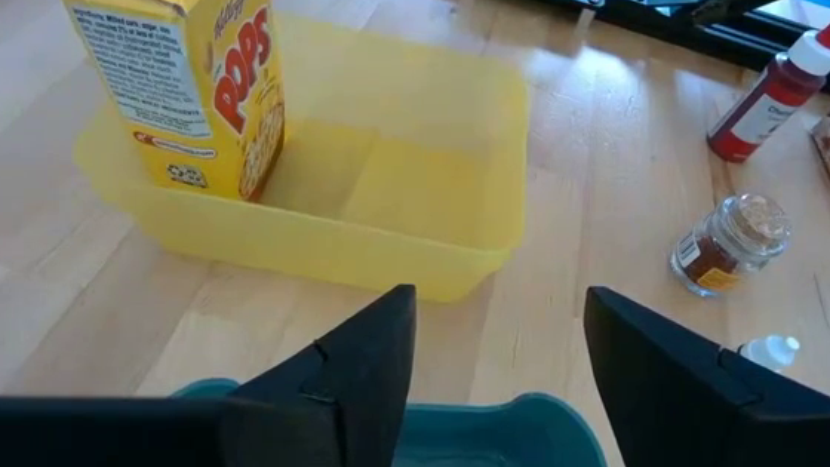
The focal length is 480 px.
Input: The length of the small jar at 738,237 is what (cm)?
Output: 6.6 centimeters.
Input: In this picture, how far from the camera is the yellow carton at 169,8 (cm)?
Output: 15.6 centimeters.
Input: Who's farther from the camera here, the red squeeze bottle at 795,74 or the small jar at 738,237?
Output: The red squeeze bottle.
Input: The small jar at 738,237 to the red squeeze bottle at 795,74, how far (cm)?
Output: 13.4 centimeters.
Input: Would you mind estimating how wide the small jar at 738,237 is (cm)?
Output: 3.8 centimeters.
